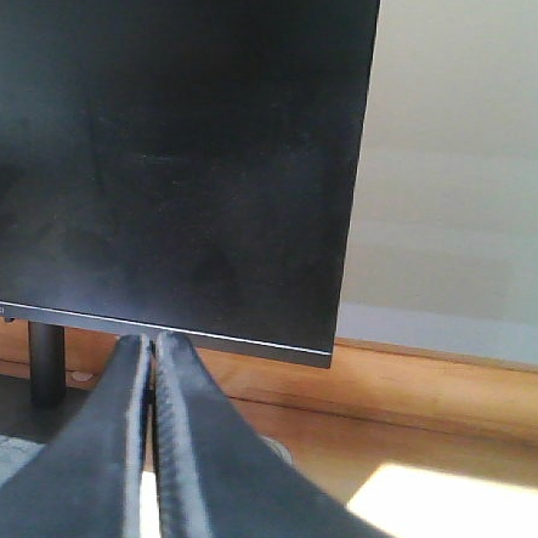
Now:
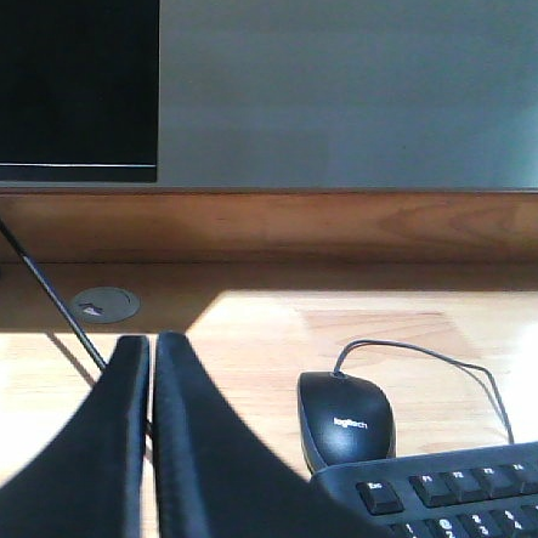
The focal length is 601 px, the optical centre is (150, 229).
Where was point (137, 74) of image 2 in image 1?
[322, 266]
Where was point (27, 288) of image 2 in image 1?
hidden
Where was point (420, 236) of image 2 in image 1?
out of view
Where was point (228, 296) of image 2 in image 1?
[388, 468]
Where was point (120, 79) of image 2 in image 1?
[304, 268]
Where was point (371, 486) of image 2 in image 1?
out of view
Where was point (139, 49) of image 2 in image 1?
[326, 243]
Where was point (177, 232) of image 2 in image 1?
[337, 384]
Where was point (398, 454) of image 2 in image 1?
out of view
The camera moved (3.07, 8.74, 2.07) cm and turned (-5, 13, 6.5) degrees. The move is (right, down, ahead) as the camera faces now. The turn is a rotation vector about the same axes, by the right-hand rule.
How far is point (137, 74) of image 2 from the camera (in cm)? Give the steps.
In image 1: (322, 266)
Lens distortion: small
With the camera's turn undone = (322, 266) rotated by (5, -13, -6.5) degrees = (181, 202)
Disparity in y = 202 - 74 = 128 px
Pixels from centre = 202 - 229 = -27 px
Depth = (focal length * move down - pixels from centre * move ahead) / disparity = (601 * 8.74 - (-27) * 2.07) / 128 = (5252.74 - (-55.89)) / 128 = 5308.63 / 128 = 41.5 cm
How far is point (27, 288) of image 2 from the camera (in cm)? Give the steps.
In image 1: hidden, so can't triangulate
Estimated depth ≈ 60.8 cm
